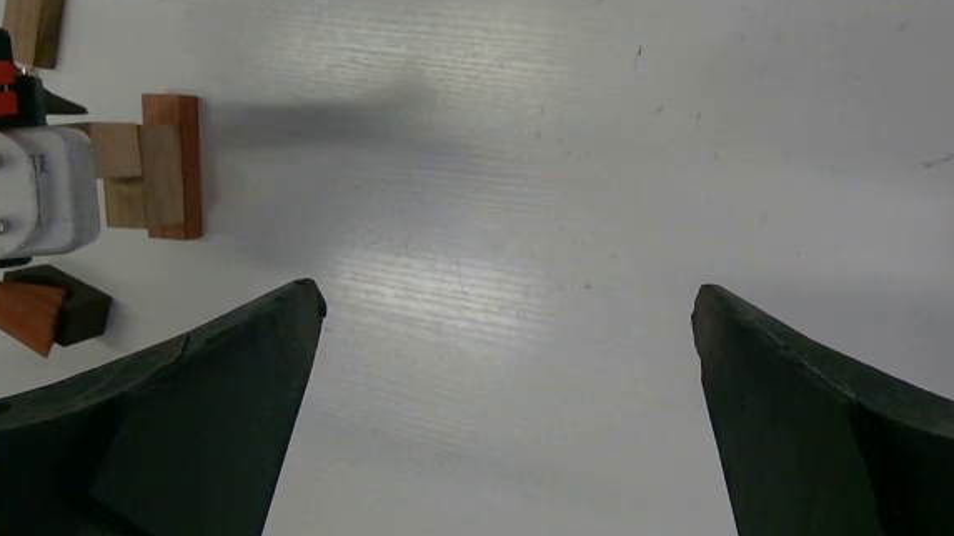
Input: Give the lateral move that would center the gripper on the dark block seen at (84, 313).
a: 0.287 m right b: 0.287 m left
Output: b
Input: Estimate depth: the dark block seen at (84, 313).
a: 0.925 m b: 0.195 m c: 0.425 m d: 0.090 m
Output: c
